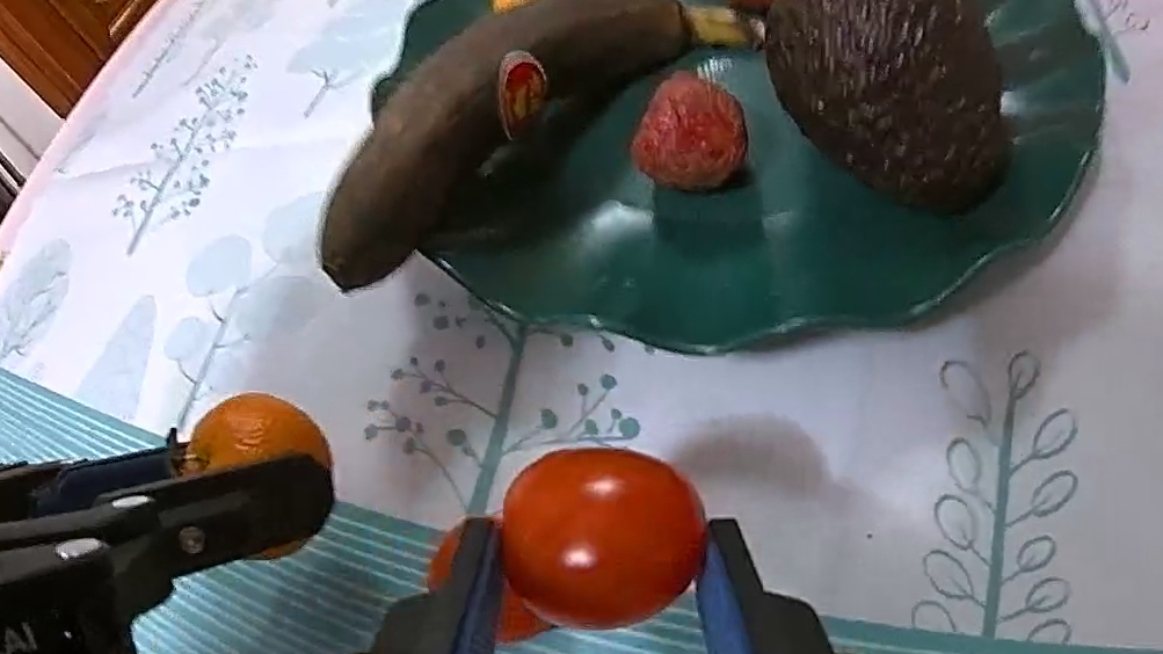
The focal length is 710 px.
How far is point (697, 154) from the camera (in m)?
0.176
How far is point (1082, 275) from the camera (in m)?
0.157
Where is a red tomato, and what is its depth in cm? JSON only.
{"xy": [602, 537], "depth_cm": 11.1}
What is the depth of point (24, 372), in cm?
27.3
